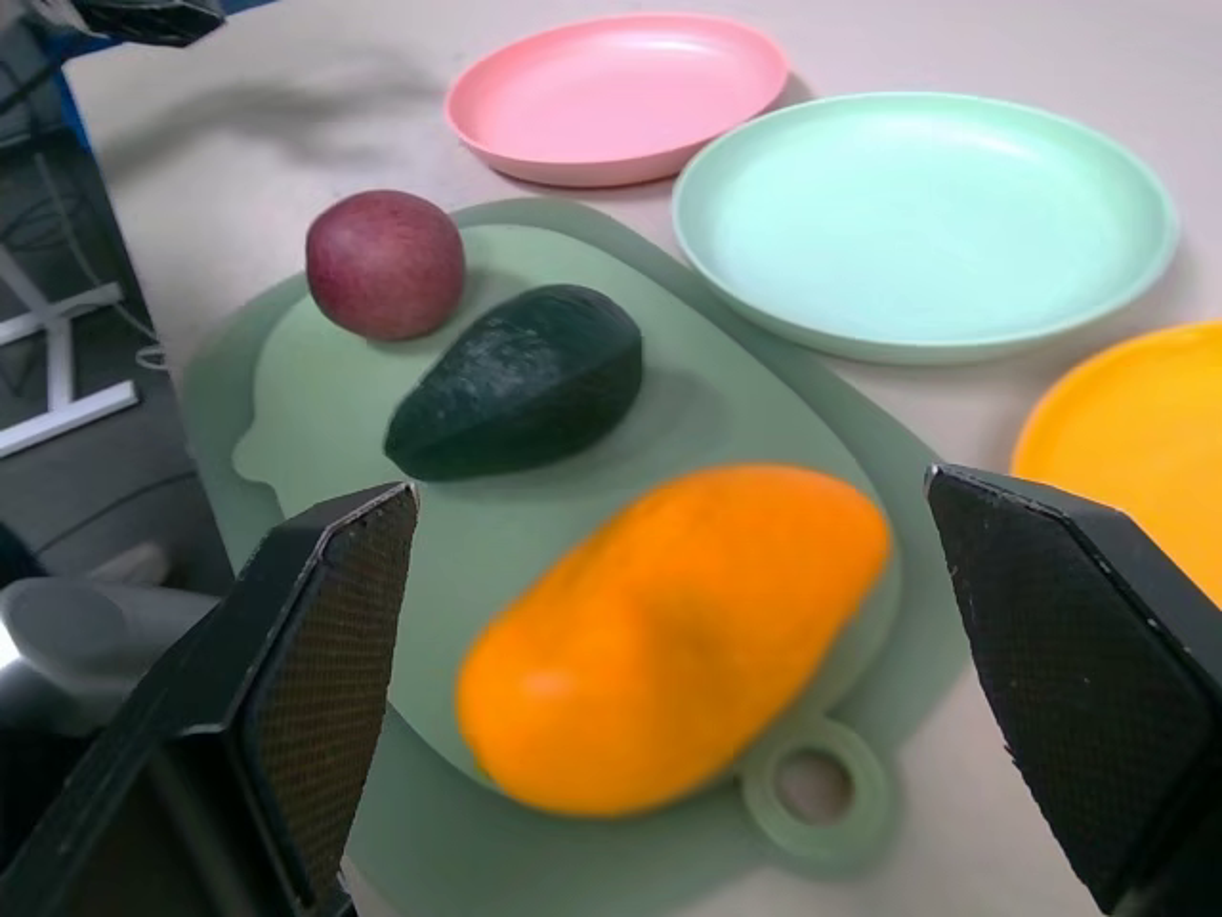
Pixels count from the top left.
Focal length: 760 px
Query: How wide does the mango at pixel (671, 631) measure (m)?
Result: 0.057 m
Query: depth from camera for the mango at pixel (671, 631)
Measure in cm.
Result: 15.6 cm
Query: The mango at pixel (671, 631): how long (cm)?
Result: 10.8 cm
